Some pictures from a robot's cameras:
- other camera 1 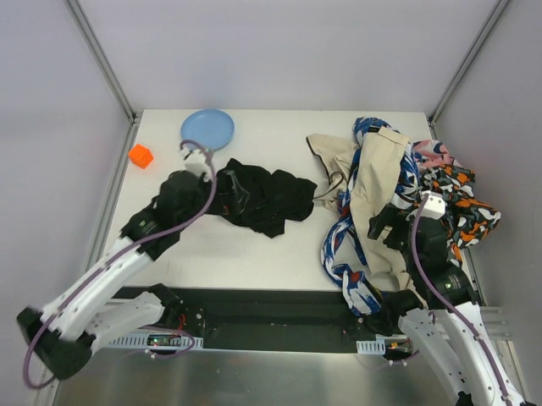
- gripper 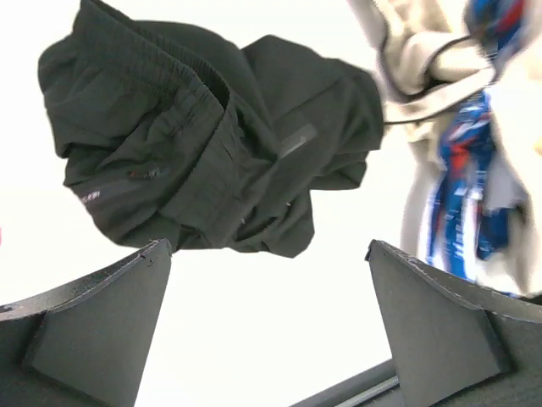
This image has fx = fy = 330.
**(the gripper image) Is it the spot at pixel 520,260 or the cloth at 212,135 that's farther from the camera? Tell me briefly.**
Farther: the spot at pixel 520,260

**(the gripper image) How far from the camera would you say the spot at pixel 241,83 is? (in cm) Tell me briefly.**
Close to 31.0cm.

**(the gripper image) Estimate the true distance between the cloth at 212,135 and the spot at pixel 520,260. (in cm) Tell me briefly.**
~40.0cm

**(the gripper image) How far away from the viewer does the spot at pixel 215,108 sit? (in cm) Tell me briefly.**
It's roughly 25.7cm from the lens.

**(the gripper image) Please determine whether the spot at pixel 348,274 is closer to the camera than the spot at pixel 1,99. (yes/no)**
no

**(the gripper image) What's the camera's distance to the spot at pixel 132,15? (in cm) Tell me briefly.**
About 33.3cm.

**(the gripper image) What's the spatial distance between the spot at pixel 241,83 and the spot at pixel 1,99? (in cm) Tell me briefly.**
That's roughly 21.4cm.

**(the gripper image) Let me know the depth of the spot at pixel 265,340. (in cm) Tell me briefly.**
I'd say 35.1cm.

